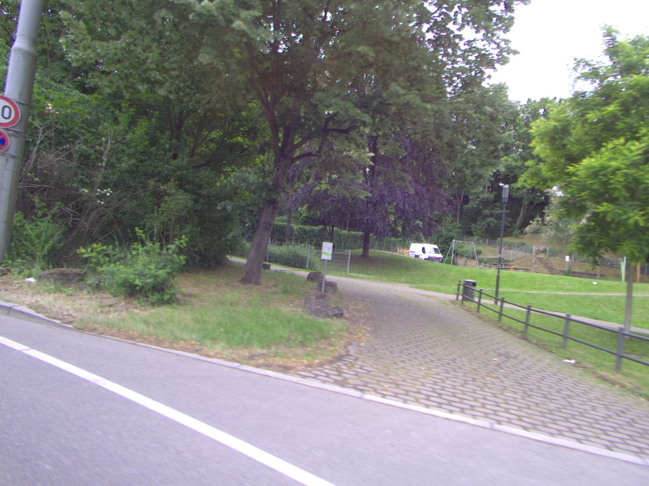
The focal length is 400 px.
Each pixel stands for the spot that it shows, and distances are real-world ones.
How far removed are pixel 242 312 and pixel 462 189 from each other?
19.8 feet

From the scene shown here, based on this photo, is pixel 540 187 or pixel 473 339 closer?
pixel 473 339

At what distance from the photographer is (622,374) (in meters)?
6.05

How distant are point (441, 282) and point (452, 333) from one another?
1636cm

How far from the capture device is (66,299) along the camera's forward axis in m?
6.92

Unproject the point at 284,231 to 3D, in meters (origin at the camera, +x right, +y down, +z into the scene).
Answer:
(-4.23, -1.21, 43.64)

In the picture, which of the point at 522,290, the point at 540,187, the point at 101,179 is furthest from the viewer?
the point at 522,290

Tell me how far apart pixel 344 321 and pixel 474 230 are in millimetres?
51593

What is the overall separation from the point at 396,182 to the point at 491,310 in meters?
5.35

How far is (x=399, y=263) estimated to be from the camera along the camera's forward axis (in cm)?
2777

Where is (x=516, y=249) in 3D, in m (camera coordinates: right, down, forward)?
(23.75, 0.77, 48.11)

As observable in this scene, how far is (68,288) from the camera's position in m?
7.54

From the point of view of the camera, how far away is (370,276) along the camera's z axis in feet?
80.1

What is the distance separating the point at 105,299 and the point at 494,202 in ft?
199

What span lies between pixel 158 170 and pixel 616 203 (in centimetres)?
1179

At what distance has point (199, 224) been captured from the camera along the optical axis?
14868 millimetres

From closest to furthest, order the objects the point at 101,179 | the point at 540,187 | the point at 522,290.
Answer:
1. the point at 101,179
2. the point at 540,187
3. the point at 522,290

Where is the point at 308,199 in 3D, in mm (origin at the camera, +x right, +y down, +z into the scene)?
(-1103, -2977, 28779)

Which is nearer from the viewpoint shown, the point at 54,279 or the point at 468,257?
the point at 54,279

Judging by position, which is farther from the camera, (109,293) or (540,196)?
(540,196)

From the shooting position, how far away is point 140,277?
6979mm

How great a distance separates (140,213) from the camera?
12.2m

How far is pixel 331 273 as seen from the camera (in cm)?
2169
